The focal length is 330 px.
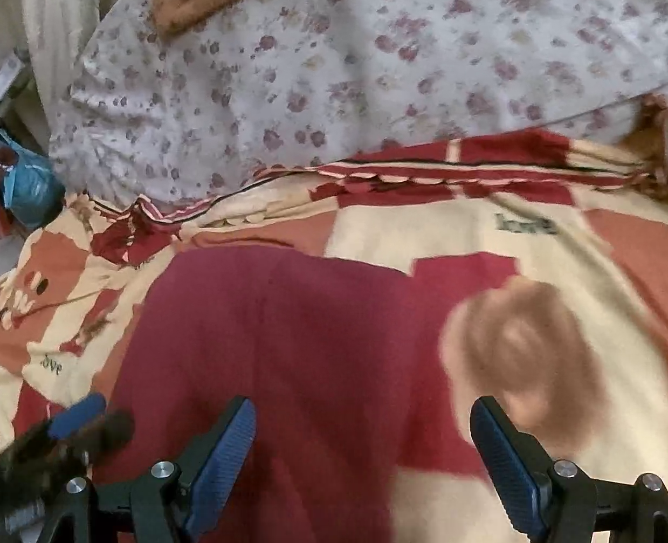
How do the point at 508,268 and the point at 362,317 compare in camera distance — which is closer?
the point at 362,317

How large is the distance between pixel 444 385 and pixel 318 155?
0.328m

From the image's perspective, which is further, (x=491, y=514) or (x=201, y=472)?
(x=491, y=514)

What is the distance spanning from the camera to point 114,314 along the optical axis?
0.366 metres

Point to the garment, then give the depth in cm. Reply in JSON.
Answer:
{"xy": [290, 352], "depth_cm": 15.7}

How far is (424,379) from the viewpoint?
173mm

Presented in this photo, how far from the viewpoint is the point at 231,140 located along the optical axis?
441 mm

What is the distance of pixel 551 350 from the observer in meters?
0.162

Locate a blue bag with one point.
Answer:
(26, 190)

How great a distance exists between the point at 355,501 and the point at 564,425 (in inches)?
4.53

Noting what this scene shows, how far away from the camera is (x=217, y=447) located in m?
0.079

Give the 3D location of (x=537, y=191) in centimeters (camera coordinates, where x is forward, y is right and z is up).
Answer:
(28.7, 20.3, 8.8)

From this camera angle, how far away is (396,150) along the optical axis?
36.7 centimetres

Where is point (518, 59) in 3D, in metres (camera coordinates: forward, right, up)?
(0.285, 0.204, 0.257)

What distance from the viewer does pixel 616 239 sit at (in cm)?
20.2

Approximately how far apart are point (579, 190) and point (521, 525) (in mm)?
339

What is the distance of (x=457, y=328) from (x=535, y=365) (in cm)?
5.5

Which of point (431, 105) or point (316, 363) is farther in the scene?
point (431, 105)

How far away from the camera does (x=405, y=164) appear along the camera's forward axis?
354 millimetres
